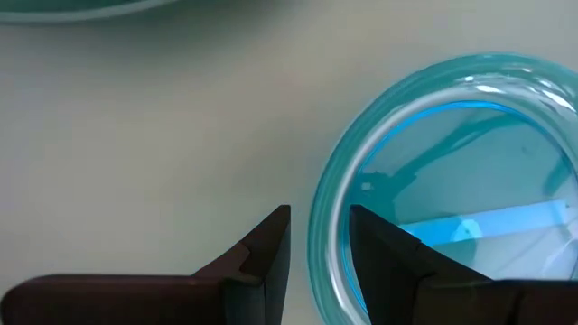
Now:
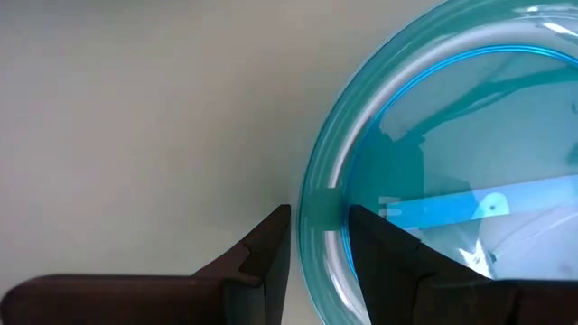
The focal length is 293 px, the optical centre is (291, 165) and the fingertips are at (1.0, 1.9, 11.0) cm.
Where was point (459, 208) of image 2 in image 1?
[440, 232]
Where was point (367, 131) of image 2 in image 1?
[362, 167]
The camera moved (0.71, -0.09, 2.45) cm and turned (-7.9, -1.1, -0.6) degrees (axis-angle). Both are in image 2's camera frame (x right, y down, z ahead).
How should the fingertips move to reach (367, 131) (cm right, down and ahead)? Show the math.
In image 1: (362, 167)
Lens distortion: small
Corrected for the turn = (362, 167) rotated by (7.9, 1.1, 0.6) degrees = (369, 127)
Disparity in y = 127 - 131 = -4 px, too small to triangulate
Depth by eye ≈ 11.4 cm
Right of the camera = (x - centre x) × depth / focal length = (367 - 291) × 11.4 / 293 = 3.0 cm
Down from the camera = (y - centre y) × depth / focal length = (131 - 165) × 11.4 / 293 = -1.3 cm
Offset = (right, down, depth) - fingertips = (3.0, -1.3, 11.4) - (1.0, 1.9, 11.0) = (2.0, -3.2, 0.4) cm
Is that point where the fingertips would close? no
